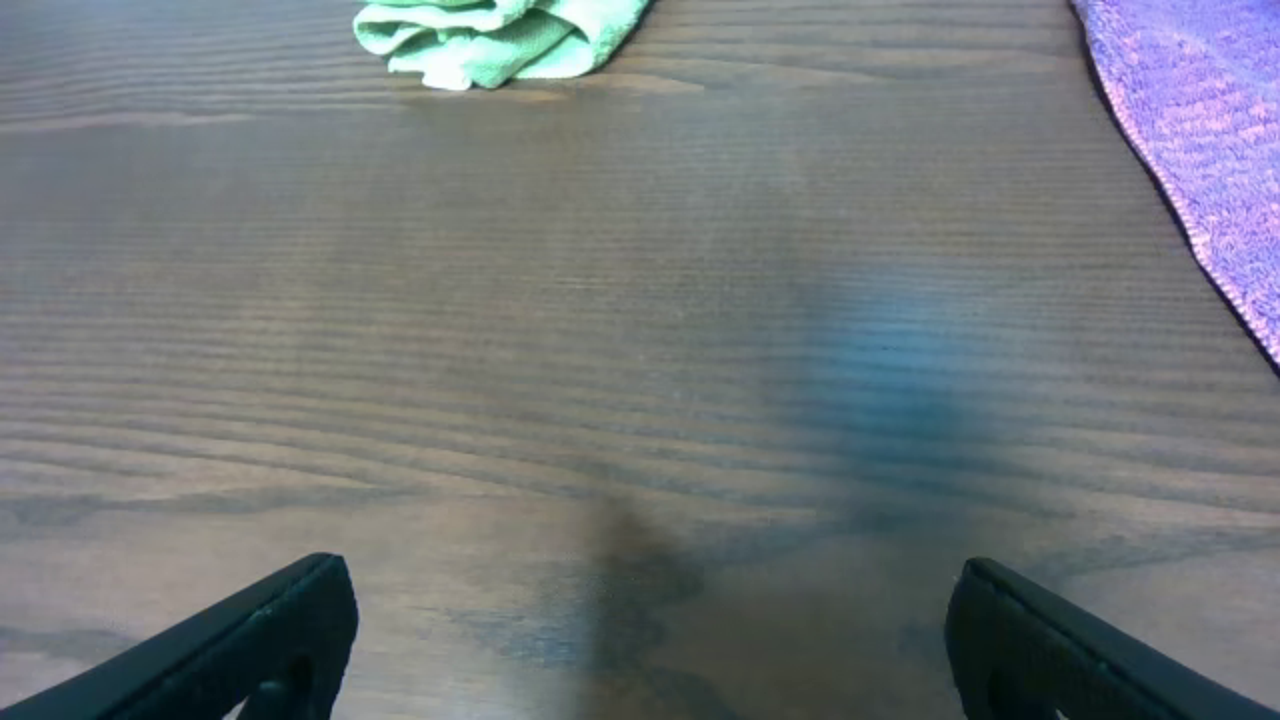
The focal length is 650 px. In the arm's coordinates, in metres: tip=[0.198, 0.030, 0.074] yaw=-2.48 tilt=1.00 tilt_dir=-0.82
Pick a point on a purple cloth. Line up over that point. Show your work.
Purple cloth: at (1185, 51)
Spot straight below the gripper: (684, 659)
Gap right in the image ≈ 0.198 m
Gap up in the image ≈ 0.210 m
Image right, in the arm's axes = (cos(yaw), sin(yaw)) = (cos(-2.48), sin(-2.48)) = (-0.789, -0.614)
Image up, in the arm's axes = (-sin(yaw), cos(yaw)) = (0.614, -0.789)
Move = gap right · image right + gap up · image up = 0.198 · (-0.789, -0.614) + 0.210 · (0.614, -0.789) = (-0.027, -0.287) m
Goal = tip + move = (0.198, 0.030) + (-0.027, -0.287) = (0.171, -0.257) m
Length of the move = √((-0.027)² + (-0.287)²) = 0.288 m
Lined up already (within 0.02 m)? 0.288 ≥ 0.02, so no
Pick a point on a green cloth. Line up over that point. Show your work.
Green cloth: at (483, 43)
Spot straight below the gripper: (684, 659)
Gap right in the image ≈ -0.080 m
Gap up in the image ≈ 0.245 m
Image right, in the arm's axes = (cos(yaw), sin(yaw)) = (cos(-2.48), sin(-2.48)) = (-0.789, -0.614)
Image up, in the arm's axes = (-sin(yaw), cos(yaw)) = (0.614, -0.789)
Move = gap right · image right + gap up · image up = -0.080 · (-0.789, -0.614) + 0.245 · (0.614, -0.789) = (0.214, -0.144) m
Goal = tip + move = (0.198, 0.030) + (0.214, -0.144) = (0.412, -0.114) m
Length of the move = √(0.214² + (-0.144)²) = 0.258 m
Lined up already (within 0.02 m)? 0.258 ≥ 0.02, so no
